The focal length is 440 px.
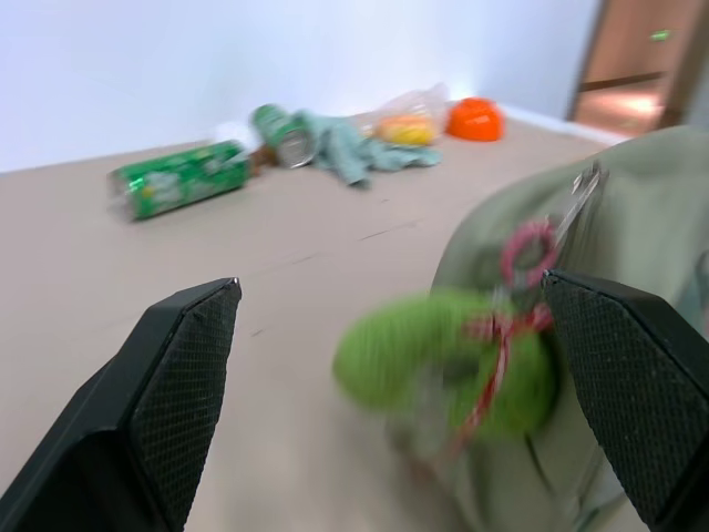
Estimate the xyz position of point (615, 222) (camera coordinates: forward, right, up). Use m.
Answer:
(0.132, 0.079, 0.014)

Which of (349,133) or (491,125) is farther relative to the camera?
(491,125)

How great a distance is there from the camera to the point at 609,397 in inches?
3.06

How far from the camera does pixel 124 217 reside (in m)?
0.456

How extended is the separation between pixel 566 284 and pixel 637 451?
37 mm

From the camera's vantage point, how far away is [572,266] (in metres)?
0.135

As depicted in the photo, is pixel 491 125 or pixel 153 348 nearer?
pixel 153 348

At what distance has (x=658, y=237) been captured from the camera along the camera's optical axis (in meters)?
0.129

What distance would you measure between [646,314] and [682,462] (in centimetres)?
2.3

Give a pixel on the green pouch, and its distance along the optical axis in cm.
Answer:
[632,223], 13.1 cm

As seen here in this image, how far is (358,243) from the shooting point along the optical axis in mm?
426

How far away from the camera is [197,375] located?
76 mm

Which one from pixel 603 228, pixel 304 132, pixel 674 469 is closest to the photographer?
pixel 674 469

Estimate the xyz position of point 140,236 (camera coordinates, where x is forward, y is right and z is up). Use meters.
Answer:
(0.423, -0.210, 0.029)

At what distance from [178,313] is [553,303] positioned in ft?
0.265

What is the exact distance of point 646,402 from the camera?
68 millimetres

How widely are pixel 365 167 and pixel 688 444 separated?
52.8 cm

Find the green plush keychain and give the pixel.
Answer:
[444, 359]

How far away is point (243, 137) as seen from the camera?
57.6 centimetres
